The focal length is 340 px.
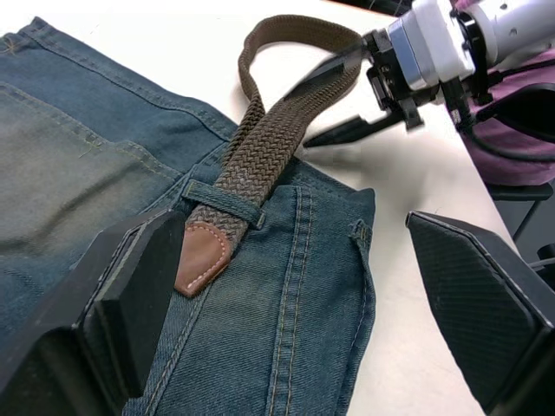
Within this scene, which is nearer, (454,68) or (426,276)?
(426,276)

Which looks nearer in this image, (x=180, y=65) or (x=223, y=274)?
(x=223, y=274)

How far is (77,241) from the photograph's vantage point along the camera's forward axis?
0.652ft

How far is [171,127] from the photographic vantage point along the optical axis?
27.3 cm

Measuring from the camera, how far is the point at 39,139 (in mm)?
237

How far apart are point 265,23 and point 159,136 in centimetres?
20.7

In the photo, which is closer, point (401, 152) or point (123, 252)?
point (123, 252)

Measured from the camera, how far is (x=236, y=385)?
0.167m

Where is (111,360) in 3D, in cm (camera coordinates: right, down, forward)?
(-3.1, 2.9, 6.3)

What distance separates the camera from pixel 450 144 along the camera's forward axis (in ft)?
1.179

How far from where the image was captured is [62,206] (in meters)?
0.210

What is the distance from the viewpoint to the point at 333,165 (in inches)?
11.94

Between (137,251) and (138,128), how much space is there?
22.5cm

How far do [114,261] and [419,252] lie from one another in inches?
3.18

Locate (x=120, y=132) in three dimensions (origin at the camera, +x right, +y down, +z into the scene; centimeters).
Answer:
(-12.0, -5.8, 26.1)

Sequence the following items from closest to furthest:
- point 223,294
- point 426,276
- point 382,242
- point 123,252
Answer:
point 123,252 < point 426,276 < point 223,294 < point 382,242

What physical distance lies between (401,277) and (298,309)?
0.085 m

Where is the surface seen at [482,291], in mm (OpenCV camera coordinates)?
(43, 17, 70)

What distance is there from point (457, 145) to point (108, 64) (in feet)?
1.163

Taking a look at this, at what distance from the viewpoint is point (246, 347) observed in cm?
18.0

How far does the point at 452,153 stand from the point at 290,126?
190 millimetres

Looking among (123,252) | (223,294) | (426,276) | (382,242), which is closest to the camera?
(123,252)

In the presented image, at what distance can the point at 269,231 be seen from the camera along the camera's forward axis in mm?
227
